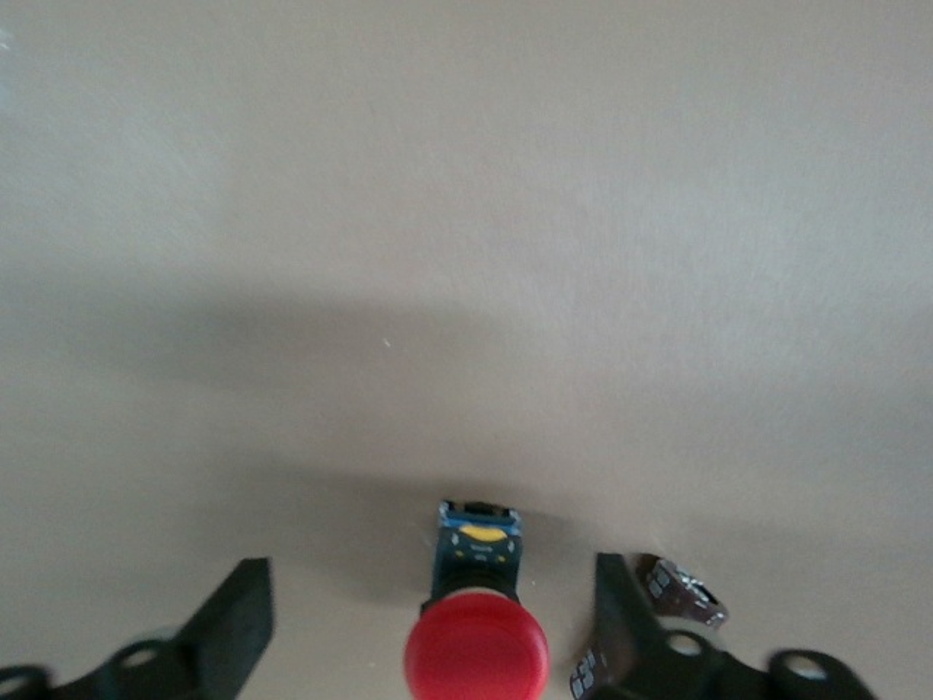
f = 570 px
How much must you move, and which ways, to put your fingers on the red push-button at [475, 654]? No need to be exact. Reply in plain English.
You'd move 0.01 m to the right, 0.01 m down and 0.02 m back.
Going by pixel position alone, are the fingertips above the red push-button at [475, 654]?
Yes.
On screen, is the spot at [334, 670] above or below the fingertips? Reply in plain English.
In the picture, the spot at [334, 670] is below the fingertips.
